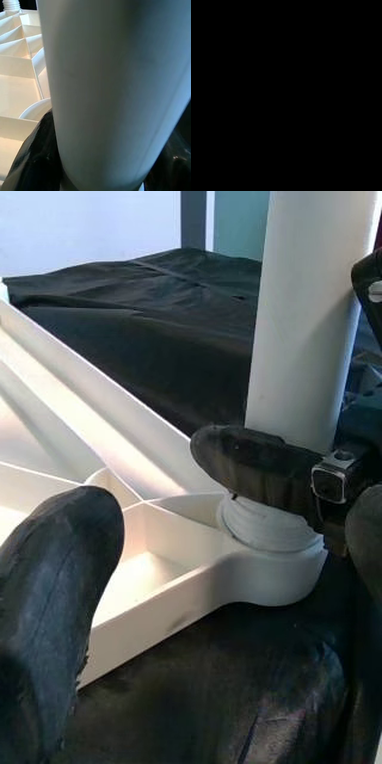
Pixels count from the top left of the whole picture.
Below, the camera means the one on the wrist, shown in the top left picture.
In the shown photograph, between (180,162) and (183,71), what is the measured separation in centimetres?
3.2

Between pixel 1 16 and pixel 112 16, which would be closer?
pixel 112 16

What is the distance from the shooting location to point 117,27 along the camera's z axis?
0.131 ft

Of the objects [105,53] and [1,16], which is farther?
[1,16]

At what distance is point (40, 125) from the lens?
65 millimetres

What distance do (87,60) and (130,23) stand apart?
15 mm

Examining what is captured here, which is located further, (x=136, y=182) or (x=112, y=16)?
(x=136, y=182)

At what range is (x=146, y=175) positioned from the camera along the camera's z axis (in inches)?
2.50

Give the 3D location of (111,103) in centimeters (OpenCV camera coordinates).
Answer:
(0.5, 0.2, 5.0)

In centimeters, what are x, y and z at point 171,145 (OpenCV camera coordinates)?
(2.8, 1.8, 6.0)

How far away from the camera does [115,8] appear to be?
1.48 inches

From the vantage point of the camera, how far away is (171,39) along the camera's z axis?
0.138ft

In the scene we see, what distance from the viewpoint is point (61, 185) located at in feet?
0.221

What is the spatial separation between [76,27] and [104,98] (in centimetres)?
2.2

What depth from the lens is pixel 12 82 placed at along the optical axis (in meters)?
0.178

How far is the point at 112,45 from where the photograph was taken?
0.042 m

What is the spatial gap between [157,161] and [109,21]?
51 millimetres
